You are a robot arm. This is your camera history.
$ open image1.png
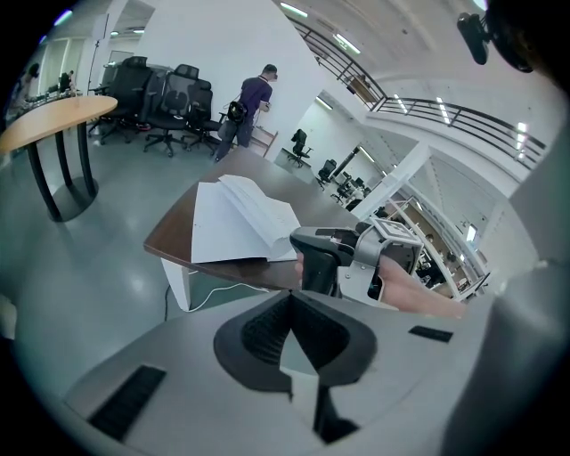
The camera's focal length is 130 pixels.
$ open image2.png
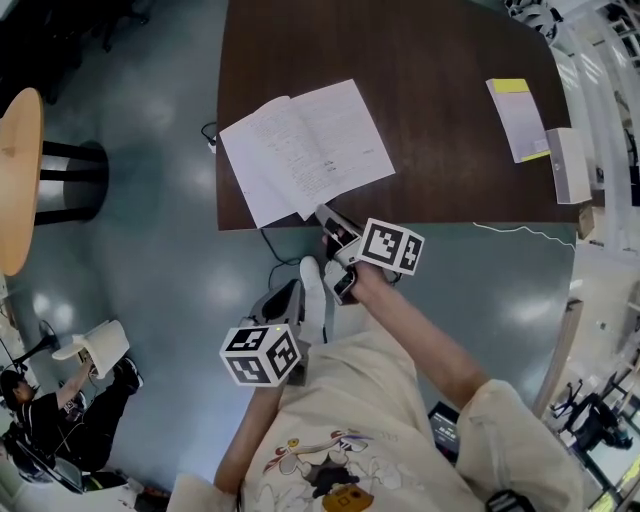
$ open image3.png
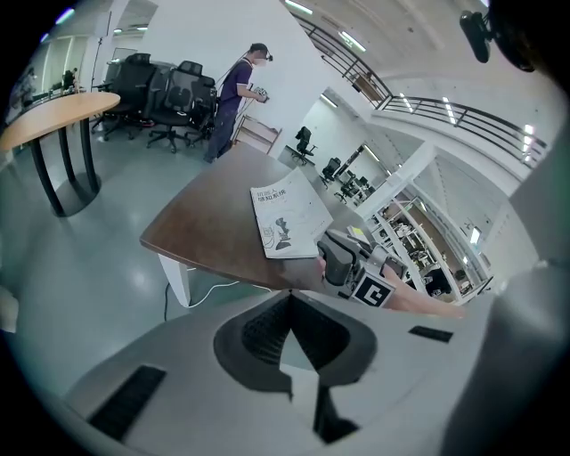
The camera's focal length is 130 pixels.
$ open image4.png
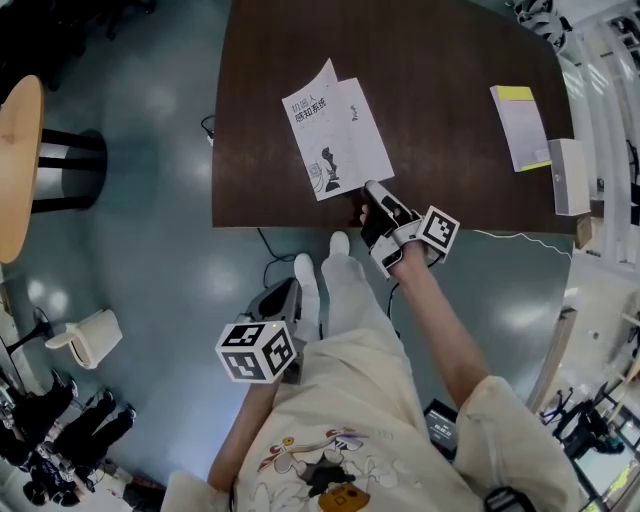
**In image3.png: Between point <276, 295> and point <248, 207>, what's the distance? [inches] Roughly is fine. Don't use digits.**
Thirteen inches

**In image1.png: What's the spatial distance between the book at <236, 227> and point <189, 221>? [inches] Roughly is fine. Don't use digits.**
Four inches

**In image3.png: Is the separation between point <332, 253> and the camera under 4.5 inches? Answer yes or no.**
No

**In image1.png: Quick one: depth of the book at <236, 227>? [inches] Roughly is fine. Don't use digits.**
Twelve inches

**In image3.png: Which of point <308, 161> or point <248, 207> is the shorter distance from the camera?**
Point <248, 207>

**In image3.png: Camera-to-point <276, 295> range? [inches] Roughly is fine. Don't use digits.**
Four inches

